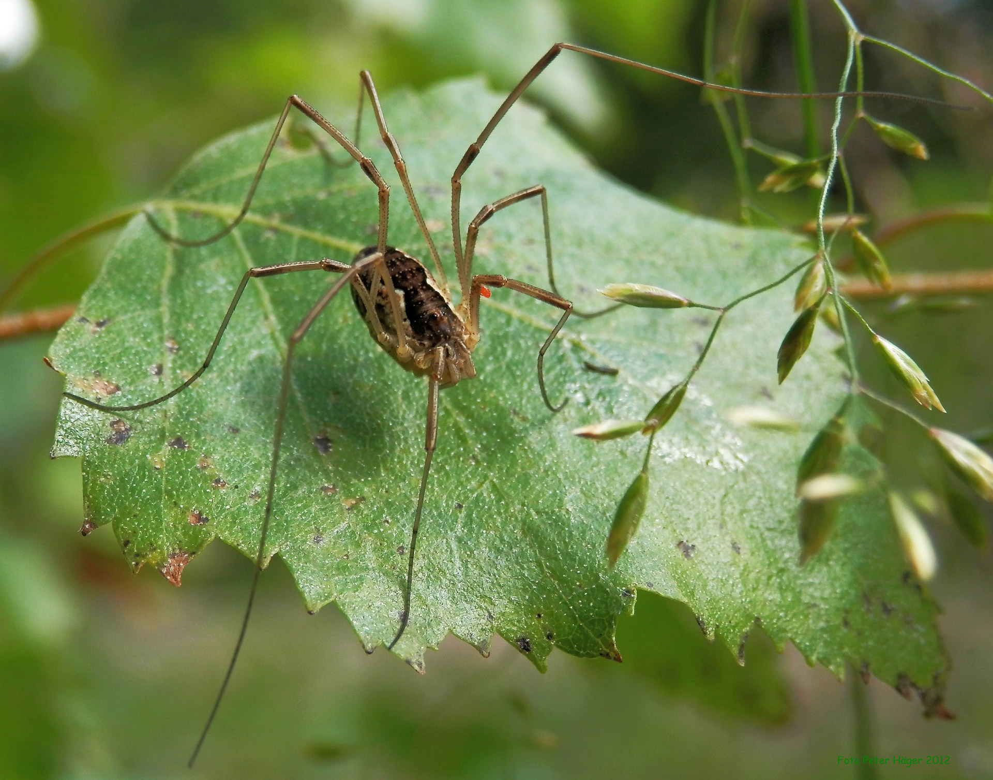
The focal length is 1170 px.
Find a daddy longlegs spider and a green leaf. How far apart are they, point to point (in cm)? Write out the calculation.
Daddy longlegs spider: at (403, 287), depth ~ 5.6 cm
Green leaf: at (490, 421), depth ~ 5.3 cm
Gap in the image plane ~ 0.8 cm
Depth gap = 5.6 - 5.3 = 0.3 cm
Total distance = sqrt(gap in the image plane**2 + depth gap**2) = sqrt(0.8**2 + 0.3**2) = 0.9 cm
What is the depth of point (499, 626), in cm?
4.7
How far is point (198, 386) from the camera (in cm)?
5.2
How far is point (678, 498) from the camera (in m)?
0.050
